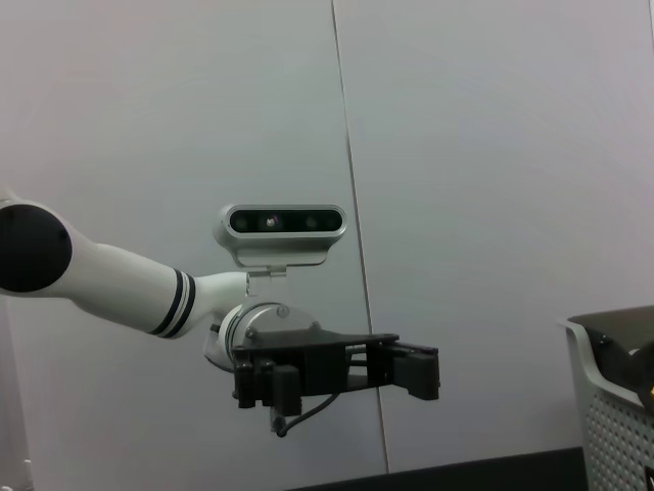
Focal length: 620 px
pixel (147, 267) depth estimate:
461 millimetres.
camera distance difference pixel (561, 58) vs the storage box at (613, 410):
321 millimetres.
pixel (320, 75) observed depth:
741 millimetres.
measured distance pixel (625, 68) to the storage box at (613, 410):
496 millimetres.
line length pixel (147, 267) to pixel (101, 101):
337 millimetres.
